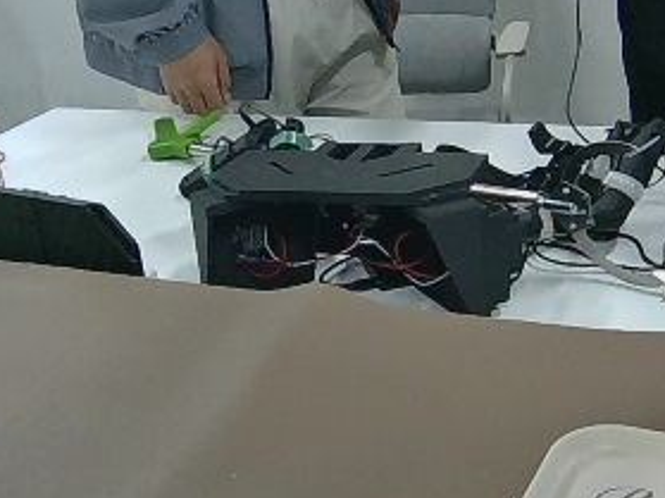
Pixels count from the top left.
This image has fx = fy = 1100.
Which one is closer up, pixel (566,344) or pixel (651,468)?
Pixel (651,468) is nearer.
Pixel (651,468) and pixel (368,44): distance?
That's roughly 126.7 centimeters.
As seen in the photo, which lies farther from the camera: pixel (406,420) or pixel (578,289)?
Pixel (578,289) is deeper.
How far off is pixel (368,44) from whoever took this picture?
Pixel (368,44) sits about 176.4 centimeters away.
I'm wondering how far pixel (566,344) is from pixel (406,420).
Just about 12.8 centimeters.
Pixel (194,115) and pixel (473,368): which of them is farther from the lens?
Probably pixel (194,115).
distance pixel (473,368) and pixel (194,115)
Straight line: 100.2 centimeters.
